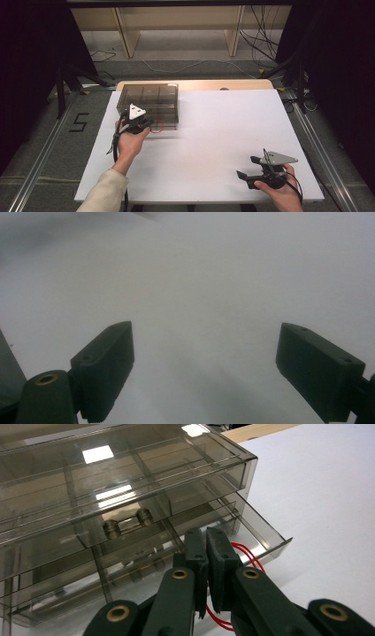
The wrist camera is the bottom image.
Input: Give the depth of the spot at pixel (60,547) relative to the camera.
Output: That's 133 mm.
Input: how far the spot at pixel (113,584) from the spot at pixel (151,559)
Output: They're about 47 mm apart.
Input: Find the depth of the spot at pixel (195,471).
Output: Depth: 152 mm.
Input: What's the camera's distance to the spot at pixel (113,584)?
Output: Estimated at 195 mm.
